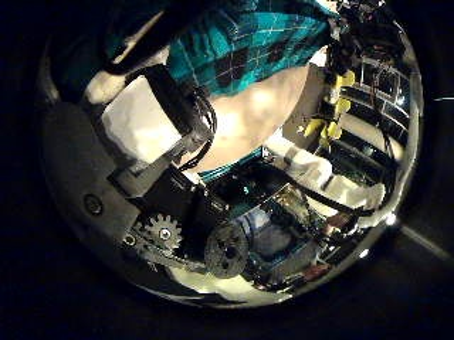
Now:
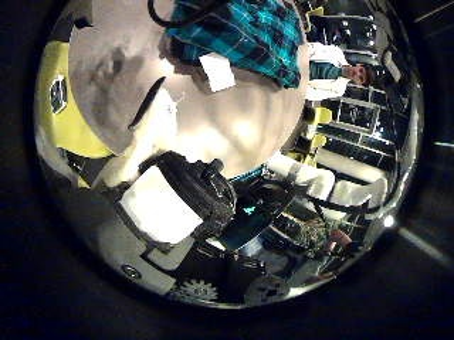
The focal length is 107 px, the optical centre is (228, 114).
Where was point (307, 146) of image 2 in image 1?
[330, 112]
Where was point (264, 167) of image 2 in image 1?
[264, 149]
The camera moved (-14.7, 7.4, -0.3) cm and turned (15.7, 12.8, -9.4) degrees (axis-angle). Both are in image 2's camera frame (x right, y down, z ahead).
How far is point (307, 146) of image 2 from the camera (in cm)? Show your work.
Match in image 1: (330, 112)
Lens distortion: too large to triangulate
Estimated depth ≈ 274.1 cm
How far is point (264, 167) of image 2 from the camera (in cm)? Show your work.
Match in image 1: (264, 149)
Lens distortion: too large to triangulate
Estimated depth ≈ 47.5 cm
